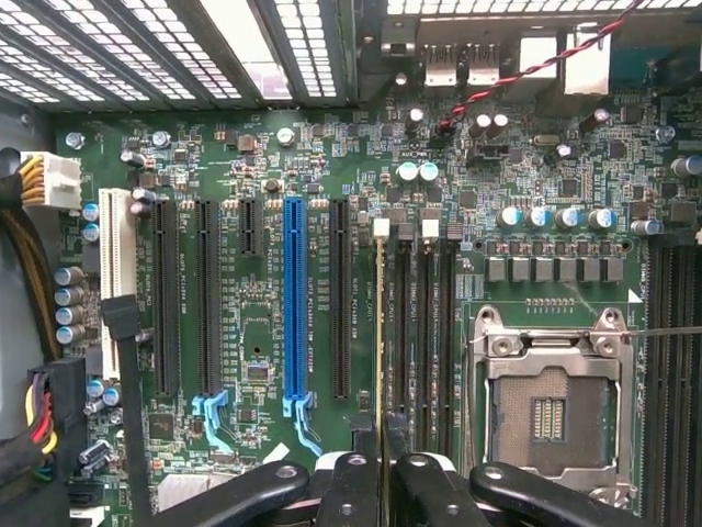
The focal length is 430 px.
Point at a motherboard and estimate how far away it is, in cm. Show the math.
Location: (330, 266)
Edges: (66, 315), (646, 297)
Span in pixels = √((646 - 66)² + (315 - 297)²) = 580 px
Physical span ≈ 26.6 cm
Distance = focal length × physical span / span in pixels = 430 × 26.6 / 580 = 19.7 cm
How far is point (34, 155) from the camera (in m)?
0.18
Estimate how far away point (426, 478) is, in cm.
9.4
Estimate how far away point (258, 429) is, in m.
0.20
